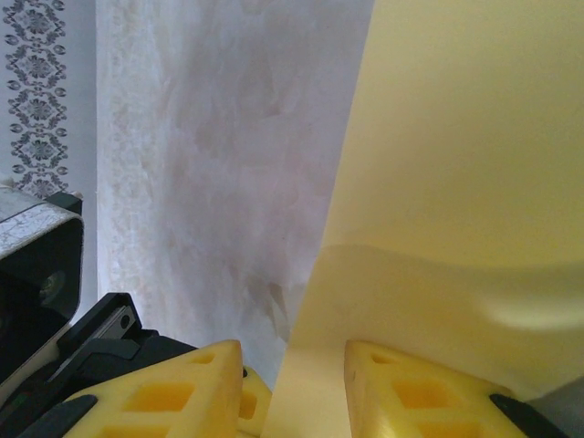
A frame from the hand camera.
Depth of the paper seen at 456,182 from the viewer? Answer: 7.5 cm.
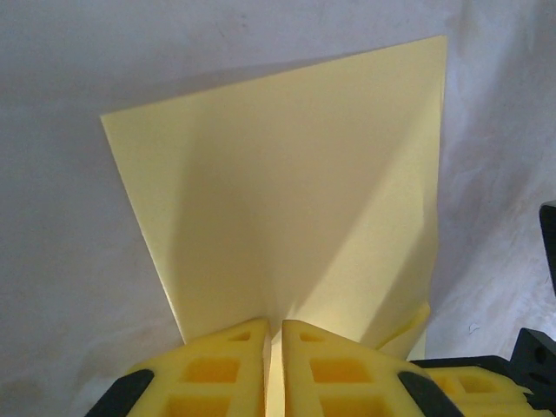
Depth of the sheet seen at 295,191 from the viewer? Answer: 8.4 cm.
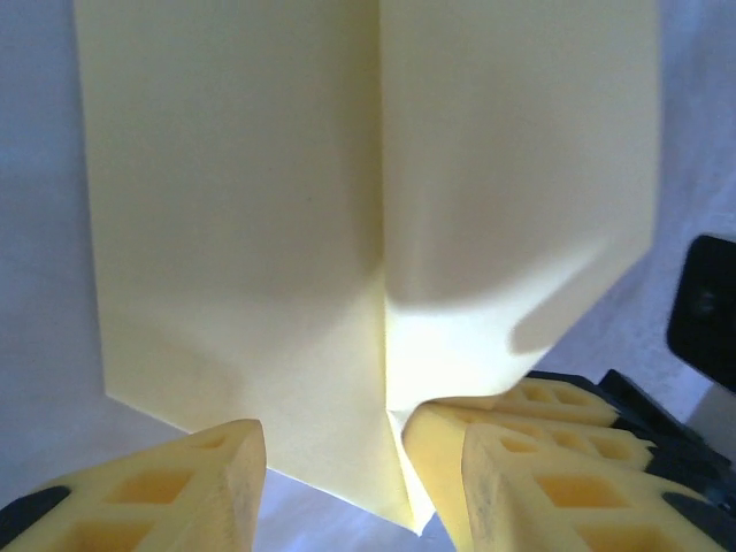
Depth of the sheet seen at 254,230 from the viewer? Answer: 8.9 cm.
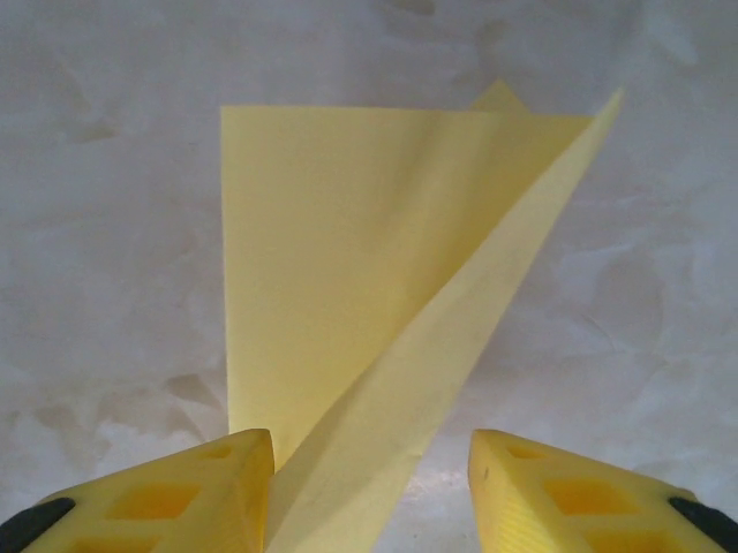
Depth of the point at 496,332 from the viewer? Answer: 12.3 cm.
